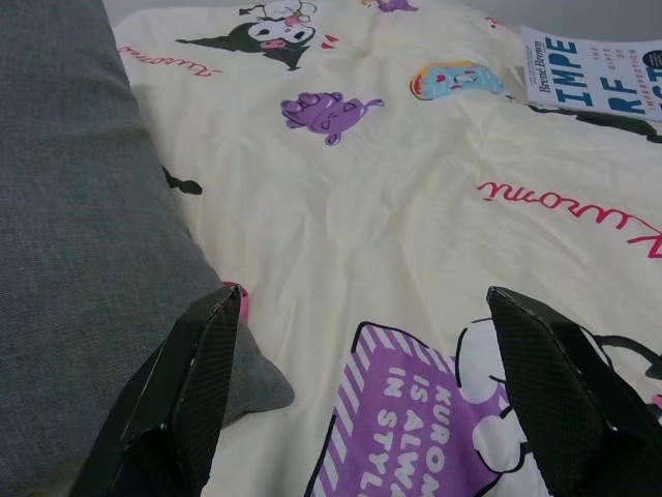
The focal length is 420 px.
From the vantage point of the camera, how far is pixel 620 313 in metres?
0.25

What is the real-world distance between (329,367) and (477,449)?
86 mm

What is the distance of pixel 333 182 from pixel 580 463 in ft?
1.09

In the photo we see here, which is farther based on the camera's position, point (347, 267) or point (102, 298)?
point (347, 267)

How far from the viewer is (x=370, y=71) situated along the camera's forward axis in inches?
23.30

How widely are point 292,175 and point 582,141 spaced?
28.0cm

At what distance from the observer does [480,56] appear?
0.62 metres

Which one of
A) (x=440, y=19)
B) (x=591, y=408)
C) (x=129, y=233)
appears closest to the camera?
(x=591, y=408)

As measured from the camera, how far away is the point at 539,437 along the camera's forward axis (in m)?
0.09

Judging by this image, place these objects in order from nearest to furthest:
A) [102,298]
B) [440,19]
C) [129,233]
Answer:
[102,298] → [129,233] → [440,19]

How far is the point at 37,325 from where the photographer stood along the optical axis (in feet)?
0.59

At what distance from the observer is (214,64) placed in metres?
0.60

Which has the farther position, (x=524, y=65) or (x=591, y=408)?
(x=524, y=65)

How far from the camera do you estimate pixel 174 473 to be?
72mm

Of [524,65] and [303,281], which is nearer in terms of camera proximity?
[303,281]

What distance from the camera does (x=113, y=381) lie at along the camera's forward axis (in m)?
0.19

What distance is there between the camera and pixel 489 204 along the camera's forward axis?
13.67 inches

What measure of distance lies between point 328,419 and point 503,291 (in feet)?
0.47

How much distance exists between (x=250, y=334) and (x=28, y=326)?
0.11m

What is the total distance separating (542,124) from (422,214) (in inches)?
8.01

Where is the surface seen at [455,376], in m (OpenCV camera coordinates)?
(0.070, 0.075, 0.240)

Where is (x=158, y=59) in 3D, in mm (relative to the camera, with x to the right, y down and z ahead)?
(-241, -256, 589)

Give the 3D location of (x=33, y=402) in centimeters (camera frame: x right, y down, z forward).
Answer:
(-12.0, 6.4, 17.1)
